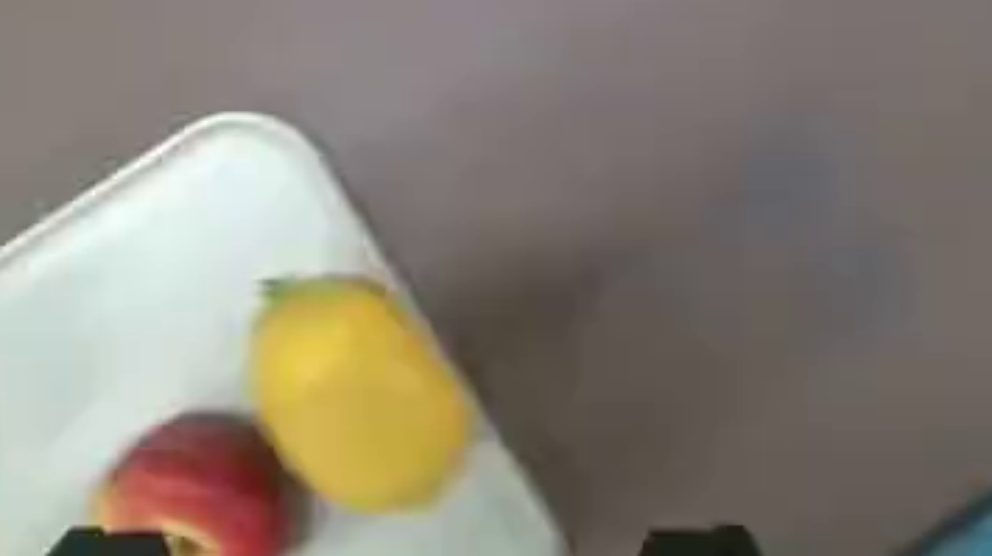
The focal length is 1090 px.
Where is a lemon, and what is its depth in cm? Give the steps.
Pixel: (361, 395)
Edge pixels: (361, 280), (361, 507)
Span in pixels = 507 - 280 = 227 px
Actual span ≈ 7.5 cm
Depth = focal length * actual span / span in pixels = 1090 * 7.5 / 227 = 36.0 cm
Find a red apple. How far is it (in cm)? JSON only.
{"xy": [197, 512], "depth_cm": 34.8}
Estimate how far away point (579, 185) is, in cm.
40.0
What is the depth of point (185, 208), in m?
0.394
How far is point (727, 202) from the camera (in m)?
0.402
